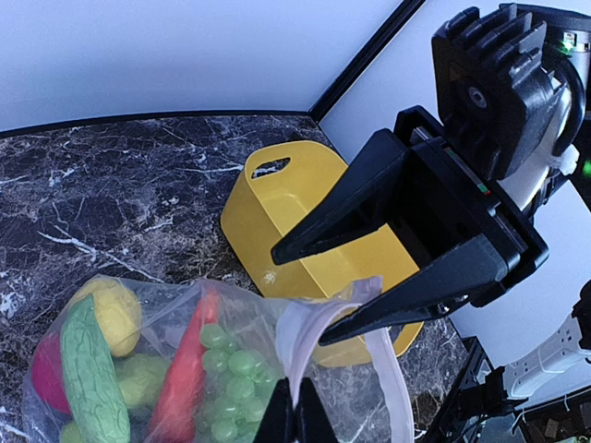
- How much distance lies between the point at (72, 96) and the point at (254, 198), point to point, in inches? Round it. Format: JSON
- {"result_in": 13}
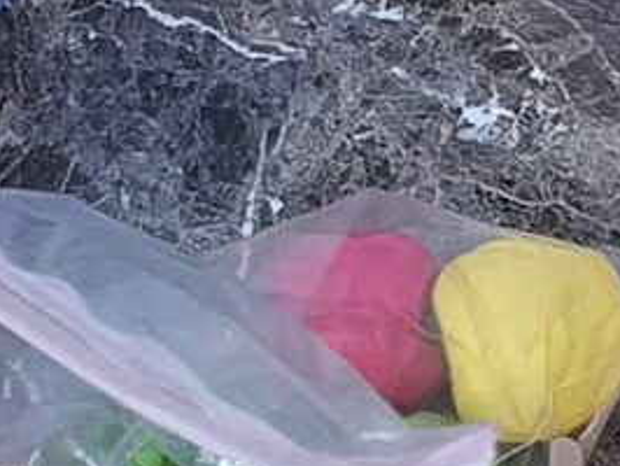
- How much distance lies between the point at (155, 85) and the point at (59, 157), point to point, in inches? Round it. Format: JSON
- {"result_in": 3}
